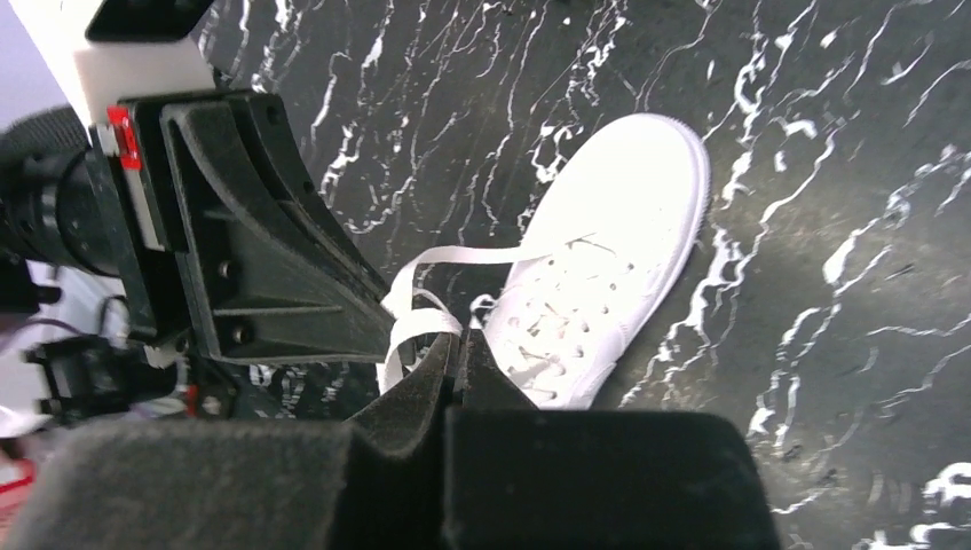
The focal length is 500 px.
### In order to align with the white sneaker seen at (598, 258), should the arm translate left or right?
right

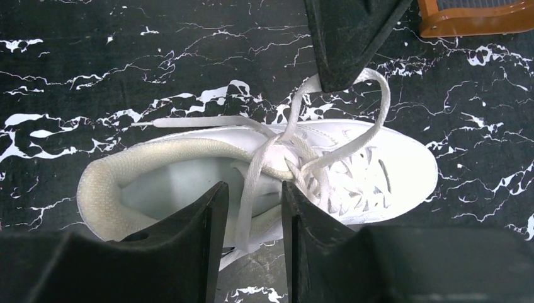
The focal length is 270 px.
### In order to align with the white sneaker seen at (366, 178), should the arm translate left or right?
right

